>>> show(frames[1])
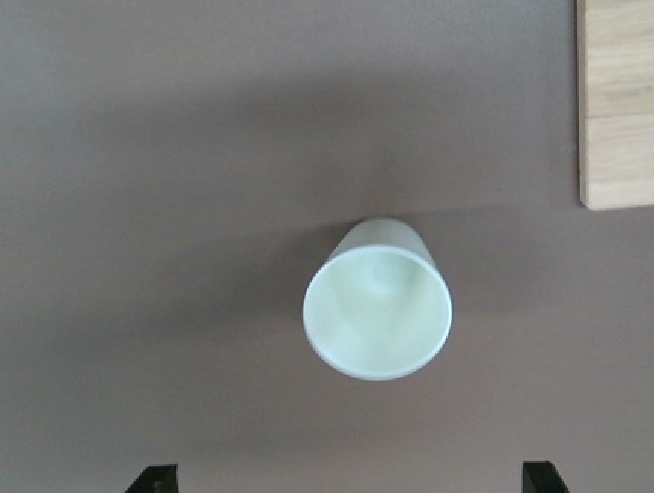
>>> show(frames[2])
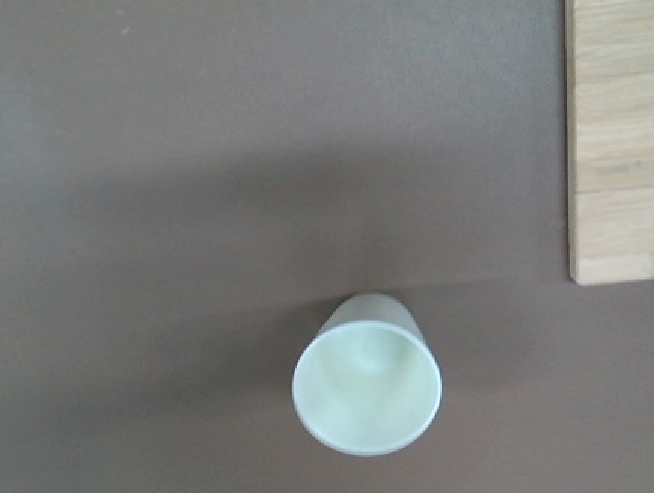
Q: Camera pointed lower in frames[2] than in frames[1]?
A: no
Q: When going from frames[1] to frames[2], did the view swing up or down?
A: up
